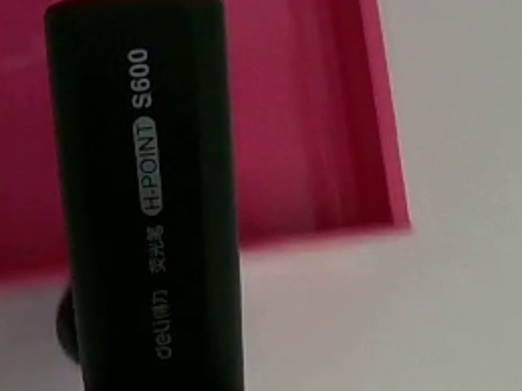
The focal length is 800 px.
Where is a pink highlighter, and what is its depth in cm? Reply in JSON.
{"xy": [138, 57], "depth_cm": 10.4}
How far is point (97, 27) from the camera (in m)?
0.10
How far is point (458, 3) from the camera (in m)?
0.27
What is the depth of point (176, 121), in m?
0.11
